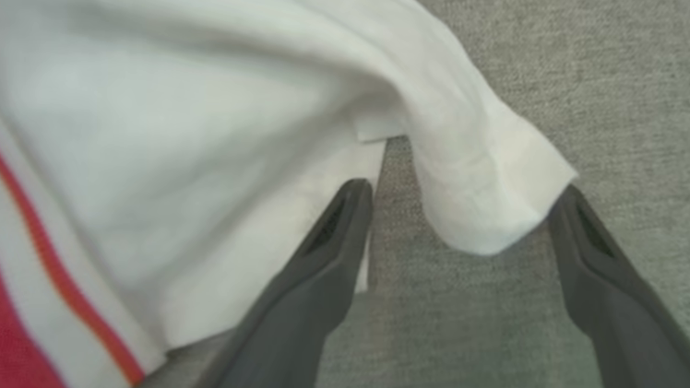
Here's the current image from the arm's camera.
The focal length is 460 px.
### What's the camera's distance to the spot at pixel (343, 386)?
Approximately 4.0 inches.

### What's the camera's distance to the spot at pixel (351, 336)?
Approximately 4.0 inches.

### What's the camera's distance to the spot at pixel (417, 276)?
Approximately 3.9 inches.

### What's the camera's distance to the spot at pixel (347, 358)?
Approximately 4.0 inches.

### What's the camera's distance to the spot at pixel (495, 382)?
Approximately 3.7 inches.

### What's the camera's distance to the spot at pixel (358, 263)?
Approximately 3.7 inches.

